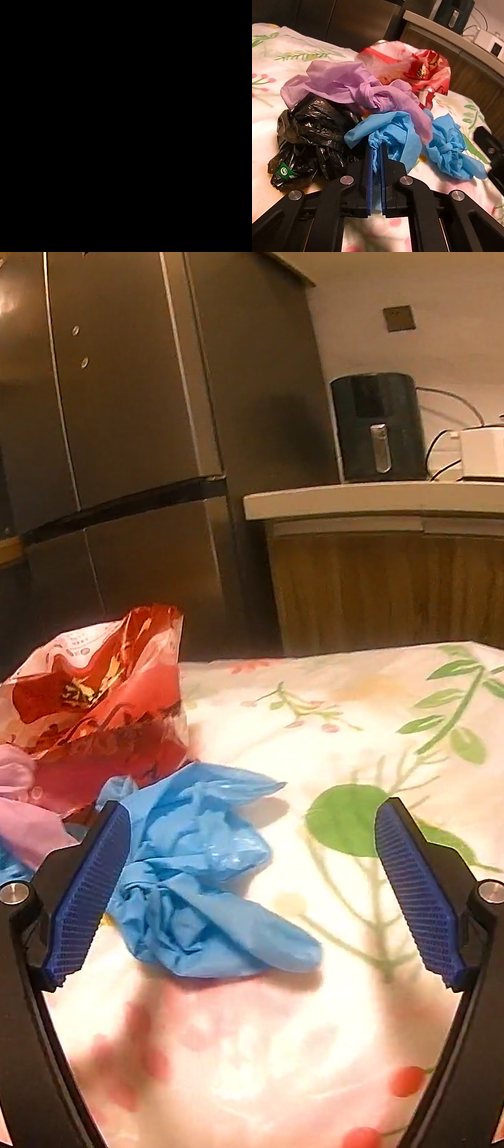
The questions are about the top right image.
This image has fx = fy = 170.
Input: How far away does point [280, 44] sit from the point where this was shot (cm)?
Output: 27.6 cm
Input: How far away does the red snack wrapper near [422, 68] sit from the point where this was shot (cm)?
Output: 20.0 cm
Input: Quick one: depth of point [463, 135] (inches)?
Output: 11.2 in
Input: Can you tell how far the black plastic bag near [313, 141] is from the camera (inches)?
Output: 4.3 in
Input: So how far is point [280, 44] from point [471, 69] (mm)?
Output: 805 mm
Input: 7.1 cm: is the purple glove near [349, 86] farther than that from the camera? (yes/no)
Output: Yes
